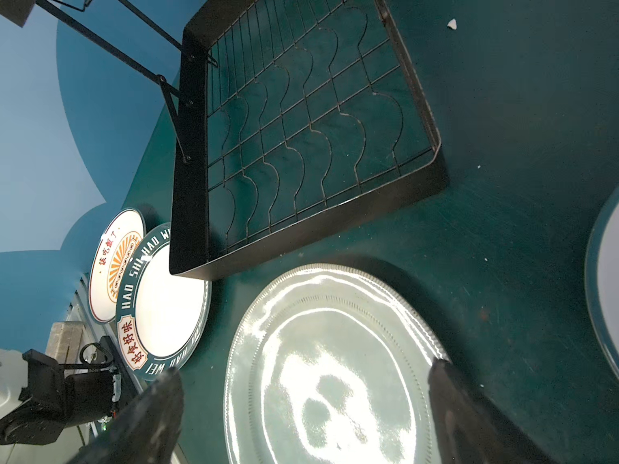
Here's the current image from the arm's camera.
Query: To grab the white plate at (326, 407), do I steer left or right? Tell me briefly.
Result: Easy: right.
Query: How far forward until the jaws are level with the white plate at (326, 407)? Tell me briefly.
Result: 83 mm.
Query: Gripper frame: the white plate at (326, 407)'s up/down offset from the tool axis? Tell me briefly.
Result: Approximately 156 mm down.
